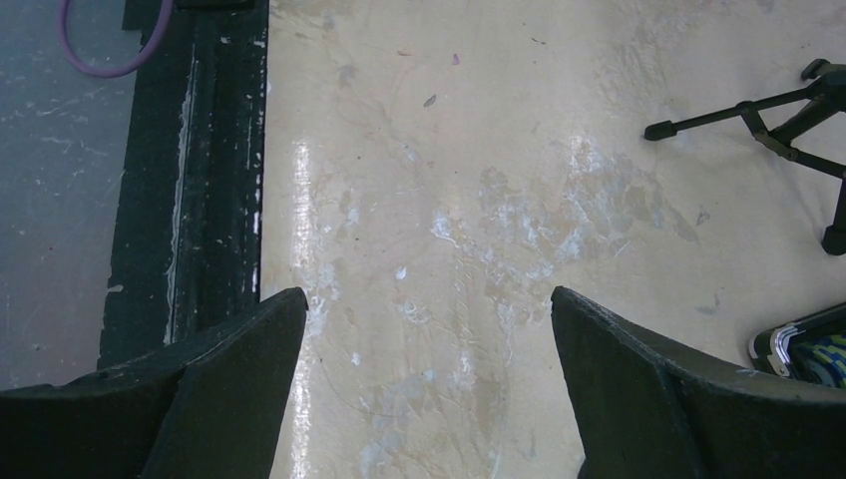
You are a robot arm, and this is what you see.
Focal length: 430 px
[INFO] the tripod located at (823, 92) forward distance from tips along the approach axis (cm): 17.4
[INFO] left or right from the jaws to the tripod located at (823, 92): right
